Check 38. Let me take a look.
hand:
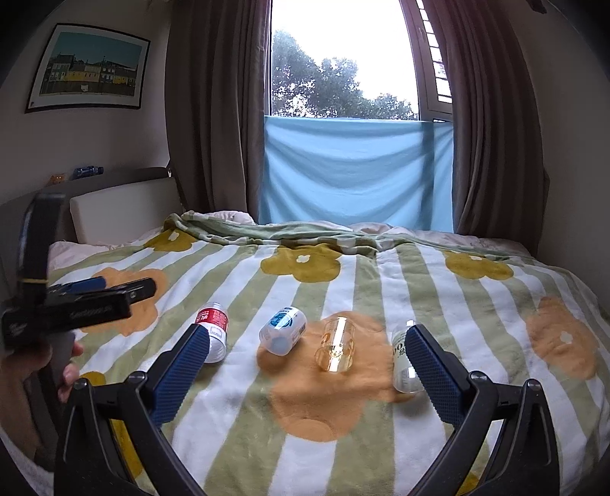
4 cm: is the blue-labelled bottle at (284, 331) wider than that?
yes

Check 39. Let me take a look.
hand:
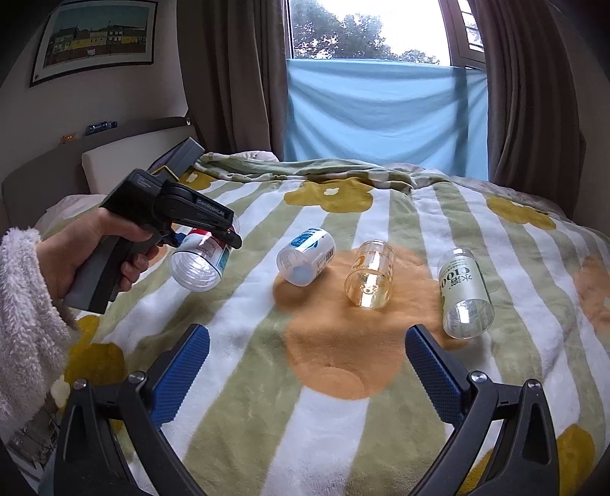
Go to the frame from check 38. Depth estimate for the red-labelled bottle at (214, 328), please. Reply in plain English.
Somewhere near 35.9 cm.

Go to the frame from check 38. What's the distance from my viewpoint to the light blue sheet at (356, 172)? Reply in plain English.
Close to 116.0 cm.

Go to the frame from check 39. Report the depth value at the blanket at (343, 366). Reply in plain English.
Roughly 21.8 cm from the viewpoint.

